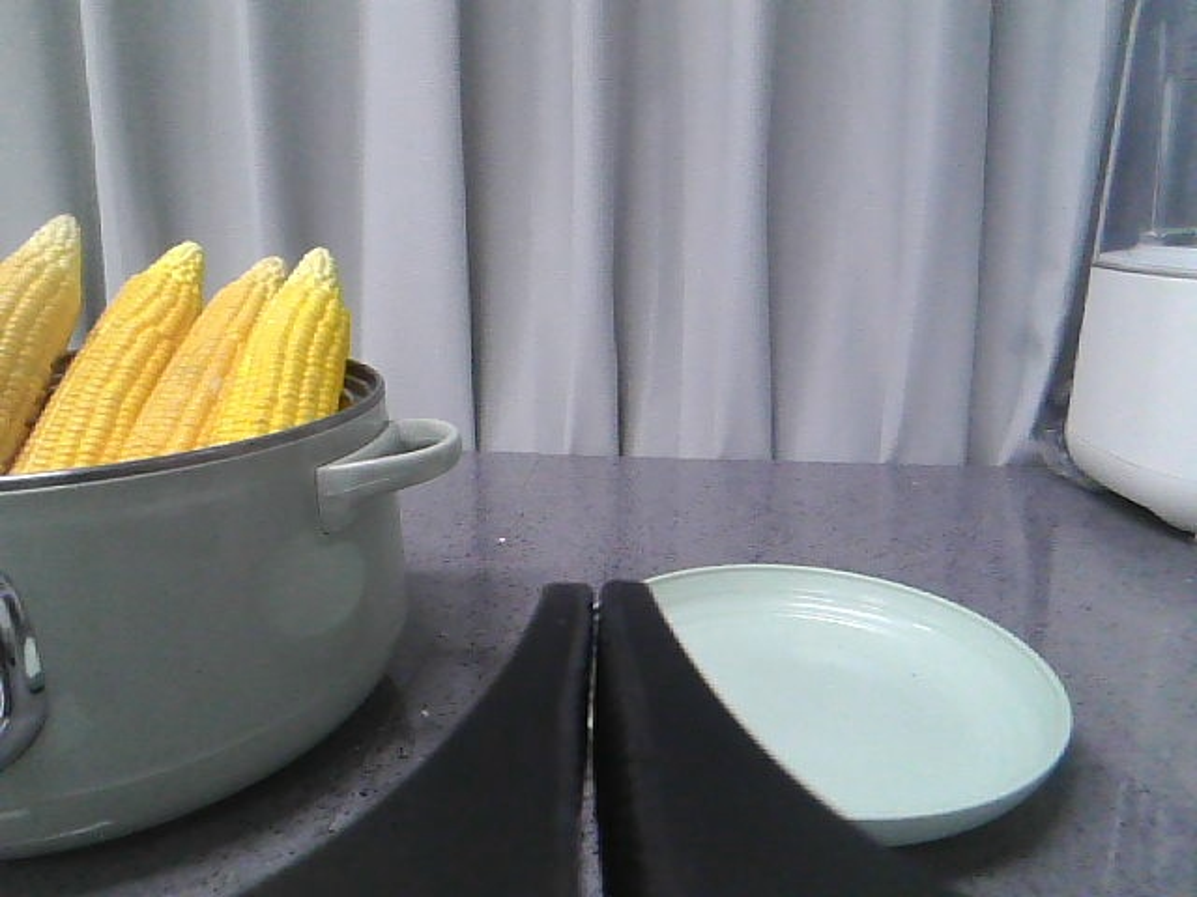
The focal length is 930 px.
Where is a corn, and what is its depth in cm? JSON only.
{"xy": [81, 430], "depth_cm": 39.0}
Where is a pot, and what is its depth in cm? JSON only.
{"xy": [206, 606], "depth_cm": 28.9}
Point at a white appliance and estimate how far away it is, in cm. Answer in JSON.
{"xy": [1132, 406], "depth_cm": 60.3}
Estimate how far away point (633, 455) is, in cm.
78.3
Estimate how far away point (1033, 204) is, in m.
0.714
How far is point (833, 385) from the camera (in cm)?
76.0
